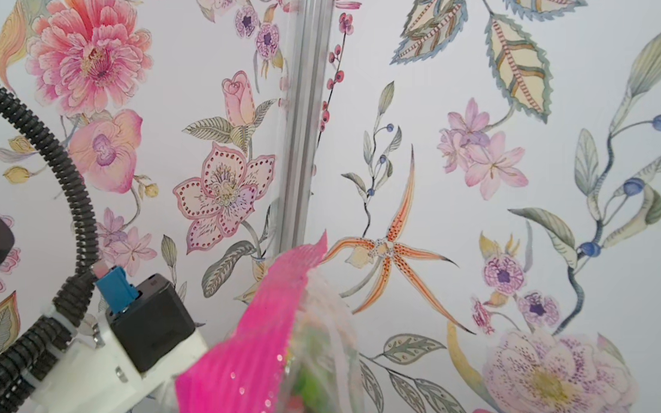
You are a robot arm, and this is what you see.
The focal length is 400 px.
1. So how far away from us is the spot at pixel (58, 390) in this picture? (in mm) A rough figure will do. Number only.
142
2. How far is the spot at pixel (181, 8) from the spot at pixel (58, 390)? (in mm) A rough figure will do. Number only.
405
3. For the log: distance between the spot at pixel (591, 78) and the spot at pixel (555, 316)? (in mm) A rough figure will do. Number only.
197
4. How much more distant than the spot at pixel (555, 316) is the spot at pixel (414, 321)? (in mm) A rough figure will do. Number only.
100
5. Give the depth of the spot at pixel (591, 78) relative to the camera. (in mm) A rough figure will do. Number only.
391
